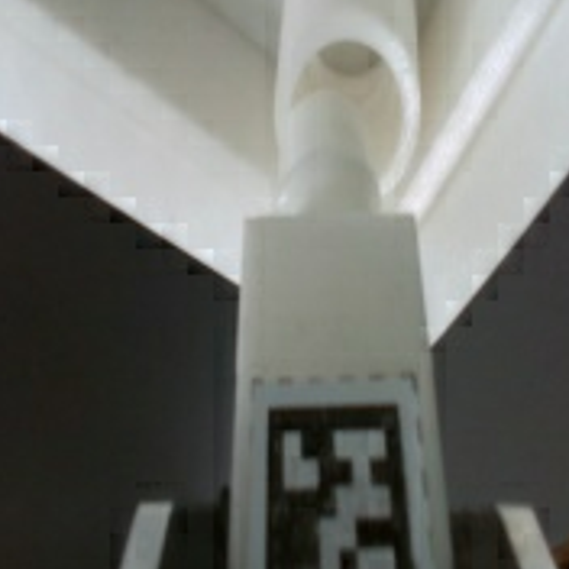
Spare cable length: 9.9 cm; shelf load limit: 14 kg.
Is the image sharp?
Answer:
No, it's somewhat blurry
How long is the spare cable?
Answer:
9.9 cm
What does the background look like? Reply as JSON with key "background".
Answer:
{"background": "plain dark grey"}
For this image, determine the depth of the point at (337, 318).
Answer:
Maybe 3.0 inches.
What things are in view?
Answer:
A pale block with a black-and-white square-patterned marker, a white part with a round opening, large white panels, and two pale tips at the bottom edge.
